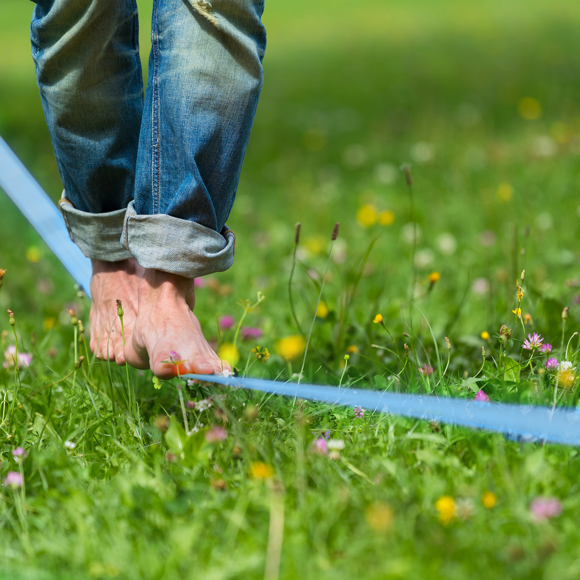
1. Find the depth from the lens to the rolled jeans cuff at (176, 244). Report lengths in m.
1.45 metres
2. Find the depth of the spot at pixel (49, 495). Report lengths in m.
1.31 metres
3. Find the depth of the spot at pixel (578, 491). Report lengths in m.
1.25 metres
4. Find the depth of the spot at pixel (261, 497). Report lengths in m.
1.25 metres
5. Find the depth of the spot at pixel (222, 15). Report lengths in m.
1.44 metres
